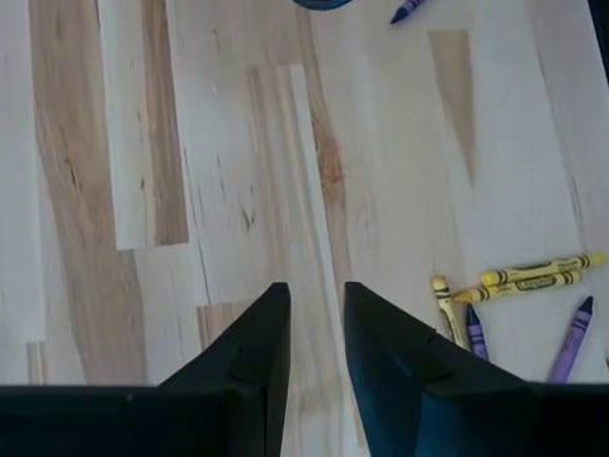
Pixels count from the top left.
true distance the surface at (x=72, y=238) to the surface at (x=176, y=335): 9 cm.
the surface at (x=454, y=19) distance from viewpoint: 31 cm.
real distance the surface at (x=454, y=19) to the surface at (x=562, y=174): 14 cm.
sensor-to-surface at (x=461, y=145) distance: 29 cm.
